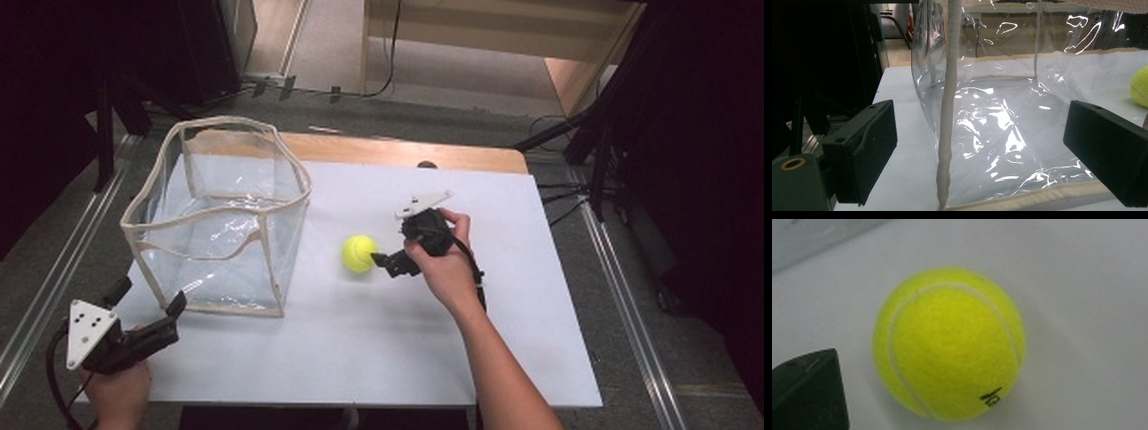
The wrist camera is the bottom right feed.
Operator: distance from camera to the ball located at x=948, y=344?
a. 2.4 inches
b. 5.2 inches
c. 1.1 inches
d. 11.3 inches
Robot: b. 5.2 inches
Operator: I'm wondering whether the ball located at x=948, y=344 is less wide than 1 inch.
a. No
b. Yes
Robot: a. No
